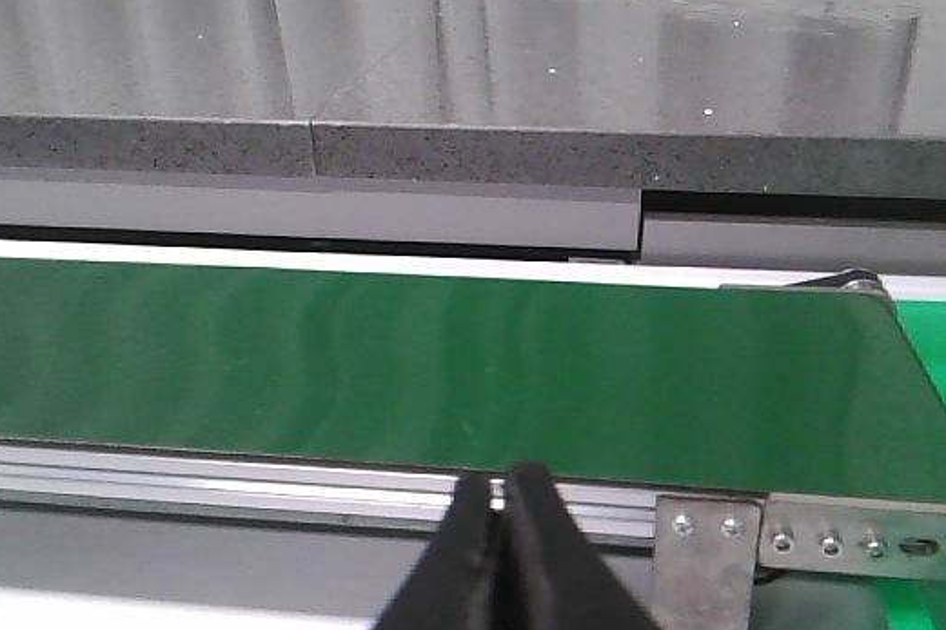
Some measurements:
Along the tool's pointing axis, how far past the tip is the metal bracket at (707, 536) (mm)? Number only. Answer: 154
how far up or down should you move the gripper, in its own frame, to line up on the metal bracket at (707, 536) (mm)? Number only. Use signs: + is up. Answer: -110
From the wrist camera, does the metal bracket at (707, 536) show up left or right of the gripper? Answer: right
